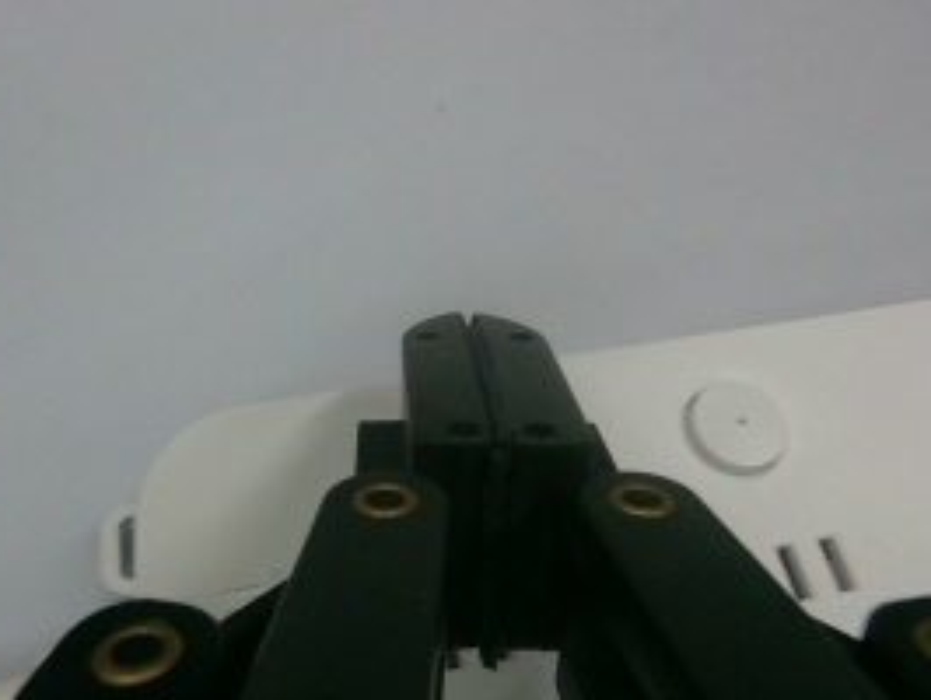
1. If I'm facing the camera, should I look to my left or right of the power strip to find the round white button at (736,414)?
Right
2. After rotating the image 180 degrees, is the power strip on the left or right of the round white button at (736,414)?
Left
